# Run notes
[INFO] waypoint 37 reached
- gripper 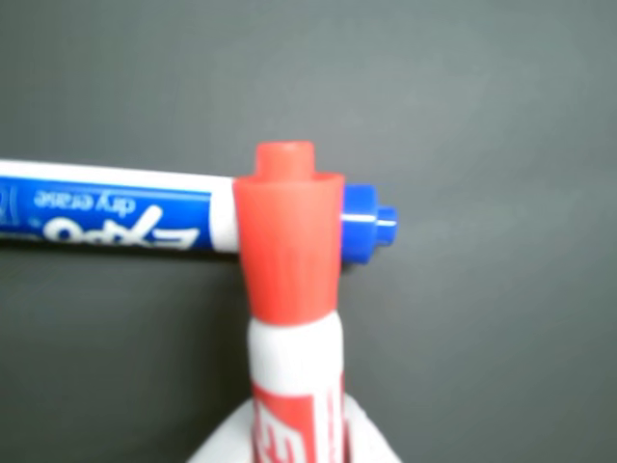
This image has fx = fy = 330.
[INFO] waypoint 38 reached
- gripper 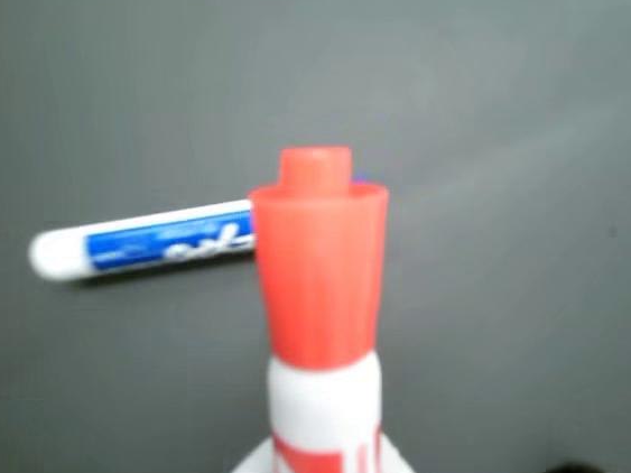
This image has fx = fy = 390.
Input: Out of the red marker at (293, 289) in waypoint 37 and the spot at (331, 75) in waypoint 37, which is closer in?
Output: The red marker at (293, 289) in waypoint 37 is nearer.
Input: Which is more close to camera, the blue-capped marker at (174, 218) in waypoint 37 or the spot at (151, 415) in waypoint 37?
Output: The nearer one is the blue-capped marker at (174, 218) in waypoint 37.
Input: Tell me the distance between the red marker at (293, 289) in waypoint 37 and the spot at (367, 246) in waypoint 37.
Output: It's about 2.5 cm.
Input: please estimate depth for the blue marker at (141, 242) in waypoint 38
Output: 13.0 cm, roughly.
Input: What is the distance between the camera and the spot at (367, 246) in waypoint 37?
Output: Estimated at 6.8 cm.
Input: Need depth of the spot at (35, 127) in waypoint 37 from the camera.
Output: Around 8.4 cm.
